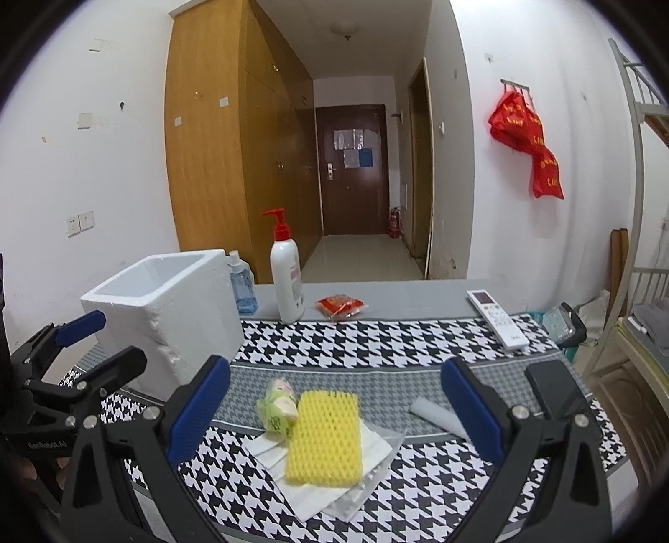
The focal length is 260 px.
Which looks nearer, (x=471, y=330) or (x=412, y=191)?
(x=471, y=330)

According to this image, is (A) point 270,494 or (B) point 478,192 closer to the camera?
(A) point 270,494

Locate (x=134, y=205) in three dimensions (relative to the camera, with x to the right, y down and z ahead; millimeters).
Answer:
(-1151, -453, 1081)

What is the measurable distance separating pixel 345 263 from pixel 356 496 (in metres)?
2.677

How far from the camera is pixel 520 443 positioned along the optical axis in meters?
0.048

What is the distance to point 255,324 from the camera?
1.504 feet

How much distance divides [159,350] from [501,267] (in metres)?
1.568

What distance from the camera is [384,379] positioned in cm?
31.7

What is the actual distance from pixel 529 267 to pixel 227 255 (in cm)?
190.4

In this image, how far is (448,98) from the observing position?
1203 mm

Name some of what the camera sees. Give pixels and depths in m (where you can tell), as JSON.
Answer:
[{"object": "remote control", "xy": [498, 319], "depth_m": 0.375}, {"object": "pump bottle", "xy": [286, 279], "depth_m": 0.420}, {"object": "white foam tube", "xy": [435, 415], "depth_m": 0.243}, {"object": "dark phone", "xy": [555, 386]}, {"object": "red packet", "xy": [340, 306], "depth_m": 0.451}, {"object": "houndstooth cloth", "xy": [376, 346], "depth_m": 0.382}]

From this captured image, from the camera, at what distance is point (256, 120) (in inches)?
54.77

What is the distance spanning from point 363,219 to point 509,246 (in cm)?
279.5

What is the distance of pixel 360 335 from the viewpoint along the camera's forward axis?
1.351ft

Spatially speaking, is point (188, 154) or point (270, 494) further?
point (188, 154)

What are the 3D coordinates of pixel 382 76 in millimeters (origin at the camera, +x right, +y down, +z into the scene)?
(705, -3110, 2843)

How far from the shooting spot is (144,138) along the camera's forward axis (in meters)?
1.034

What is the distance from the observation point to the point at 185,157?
4.206ft
